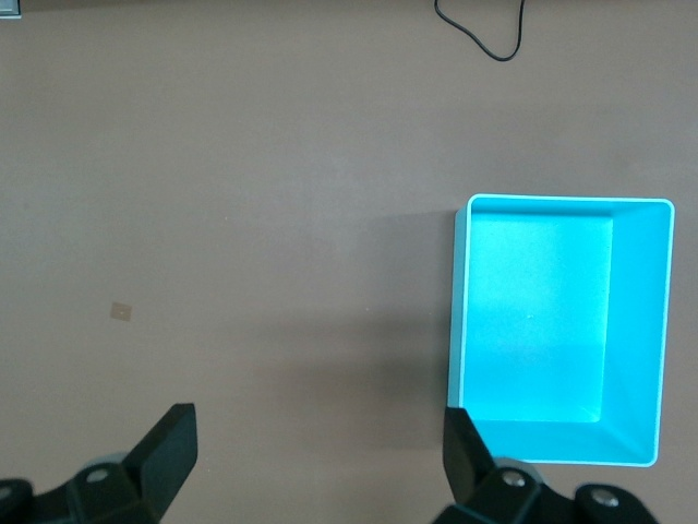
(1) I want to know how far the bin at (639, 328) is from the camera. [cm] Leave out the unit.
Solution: 52.5
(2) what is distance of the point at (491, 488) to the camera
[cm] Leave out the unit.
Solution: 10.2
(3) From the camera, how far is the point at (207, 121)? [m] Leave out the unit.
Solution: 0.589
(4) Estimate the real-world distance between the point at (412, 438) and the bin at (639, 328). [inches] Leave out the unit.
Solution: 13.1
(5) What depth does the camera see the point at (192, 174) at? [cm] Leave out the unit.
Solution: 59.3
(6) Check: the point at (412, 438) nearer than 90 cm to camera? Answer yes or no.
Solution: yes
